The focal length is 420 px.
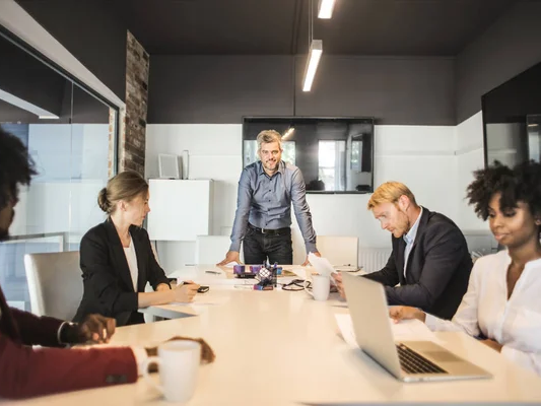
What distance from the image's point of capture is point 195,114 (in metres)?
4.80

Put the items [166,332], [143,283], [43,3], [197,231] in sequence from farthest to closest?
[197,231] > [43,3] > [143,283] > [166,332]

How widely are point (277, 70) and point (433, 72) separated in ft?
5.82

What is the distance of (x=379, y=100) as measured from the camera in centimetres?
478

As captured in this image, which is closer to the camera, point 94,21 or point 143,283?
point 143,283

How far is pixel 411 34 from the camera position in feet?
13.9

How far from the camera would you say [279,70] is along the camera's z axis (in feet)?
15.7

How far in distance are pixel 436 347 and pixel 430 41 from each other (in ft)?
13.2

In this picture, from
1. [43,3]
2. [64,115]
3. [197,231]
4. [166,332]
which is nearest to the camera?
[166,332]

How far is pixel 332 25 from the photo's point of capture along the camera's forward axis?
4.06 meters

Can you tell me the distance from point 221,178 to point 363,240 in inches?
69.0

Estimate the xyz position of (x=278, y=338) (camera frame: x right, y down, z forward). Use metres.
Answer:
(0.02, 0.41, 1.26)

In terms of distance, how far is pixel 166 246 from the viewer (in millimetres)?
4757

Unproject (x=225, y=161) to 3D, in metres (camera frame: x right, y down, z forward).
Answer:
(-0.50, -0.47, 4.78)

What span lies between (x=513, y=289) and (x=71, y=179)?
307 cm

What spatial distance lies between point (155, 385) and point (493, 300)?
3.80 feet

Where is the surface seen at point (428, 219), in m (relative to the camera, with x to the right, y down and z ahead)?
(0.74, 0.08, 1.96)

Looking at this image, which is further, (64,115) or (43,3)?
(64,115)

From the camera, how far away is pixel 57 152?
123 inches

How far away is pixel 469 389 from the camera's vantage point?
2.93 ft

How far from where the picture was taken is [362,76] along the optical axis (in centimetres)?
479

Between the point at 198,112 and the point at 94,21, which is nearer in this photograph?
the point at 94,21

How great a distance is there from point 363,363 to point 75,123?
310 centimetres
